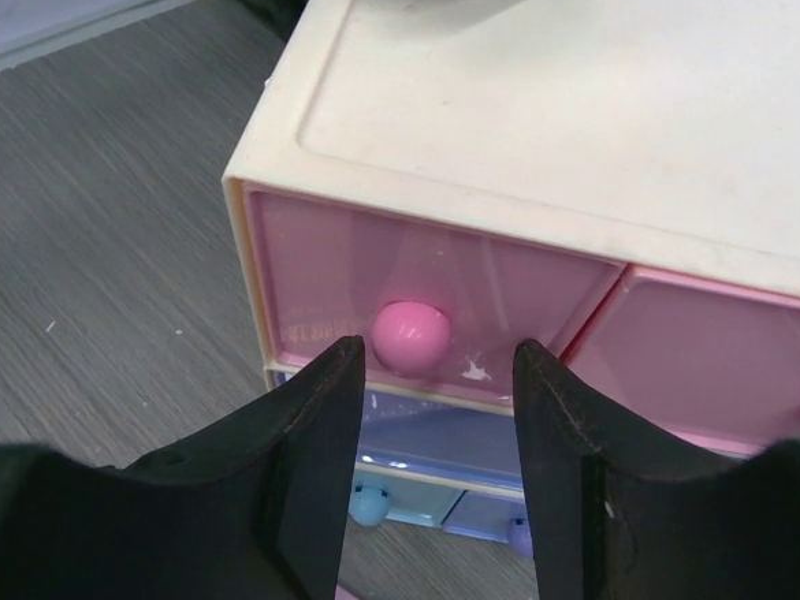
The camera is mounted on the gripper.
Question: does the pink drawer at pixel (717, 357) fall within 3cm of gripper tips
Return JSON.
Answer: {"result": false}

